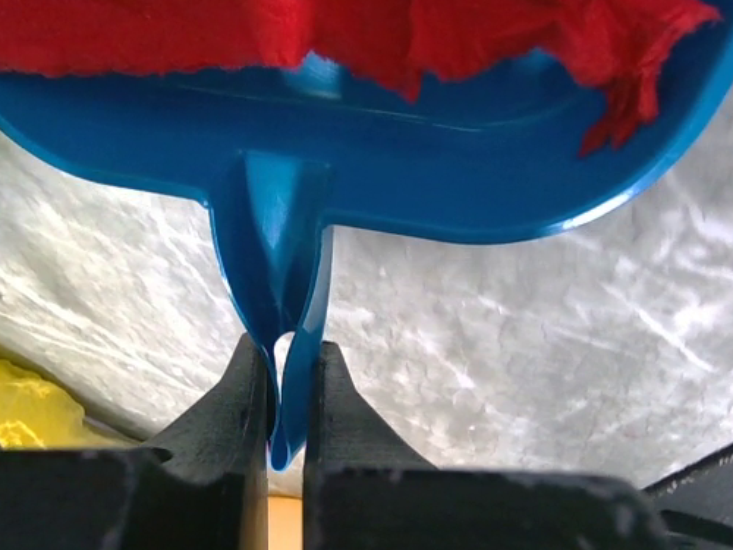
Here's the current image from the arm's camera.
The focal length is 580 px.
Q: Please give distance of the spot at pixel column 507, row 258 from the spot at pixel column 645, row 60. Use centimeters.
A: 7.7 centimetres.
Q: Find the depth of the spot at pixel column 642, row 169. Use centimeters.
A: 8.1 centimetres.
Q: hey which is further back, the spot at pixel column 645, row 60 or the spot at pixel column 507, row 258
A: The spot at pixel column 507, row 258.
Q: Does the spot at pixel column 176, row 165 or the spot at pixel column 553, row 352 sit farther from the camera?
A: The spot at pixel column 553, row 352.
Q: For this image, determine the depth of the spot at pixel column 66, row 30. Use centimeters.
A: 8.8 centimetres.
